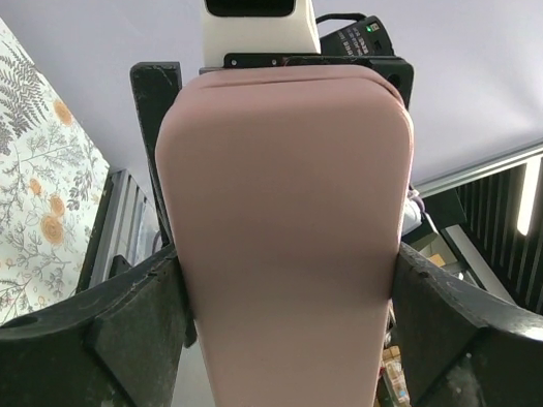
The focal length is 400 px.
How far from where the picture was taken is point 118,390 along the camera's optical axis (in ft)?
0.287

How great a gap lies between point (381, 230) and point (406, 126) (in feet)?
0.112

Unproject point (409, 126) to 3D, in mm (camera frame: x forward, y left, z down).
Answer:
(109, -38, -21)

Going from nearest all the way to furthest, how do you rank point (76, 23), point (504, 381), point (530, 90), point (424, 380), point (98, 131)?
point (504, 381)
point (424, 380)
point (76, 23)
point (98, 131)
point (530, 90)

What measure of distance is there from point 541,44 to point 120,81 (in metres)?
0.786

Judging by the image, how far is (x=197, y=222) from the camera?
0.386 ft

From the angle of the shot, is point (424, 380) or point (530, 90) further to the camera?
point (530, 90)

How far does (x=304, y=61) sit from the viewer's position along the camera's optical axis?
0.190m

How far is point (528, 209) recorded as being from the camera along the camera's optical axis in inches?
123.48

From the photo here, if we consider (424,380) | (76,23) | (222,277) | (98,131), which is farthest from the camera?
(98,131)

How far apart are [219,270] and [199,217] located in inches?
0.78

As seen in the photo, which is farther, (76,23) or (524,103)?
(524,103)

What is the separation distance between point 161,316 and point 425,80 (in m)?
0.776

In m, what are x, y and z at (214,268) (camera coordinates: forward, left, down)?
(0.126, 0.017, 0.020)

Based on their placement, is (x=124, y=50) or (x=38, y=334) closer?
(x=38, y=334)

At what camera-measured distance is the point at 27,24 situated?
1.933 ft

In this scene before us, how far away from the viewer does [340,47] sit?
0.261 metres

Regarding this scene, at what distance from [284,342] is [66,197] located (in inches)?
20.18

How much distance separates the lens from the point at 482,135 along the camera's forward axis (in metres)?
0.874

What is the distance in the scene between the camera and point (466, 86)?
0.783 meters

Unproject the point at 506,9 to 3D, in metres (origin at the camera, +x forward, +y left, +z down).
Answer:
(0.690, -0.422, -0.349)

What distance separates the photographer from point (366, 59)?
0.606 feet

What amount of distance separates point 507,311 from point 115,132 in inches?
28.95
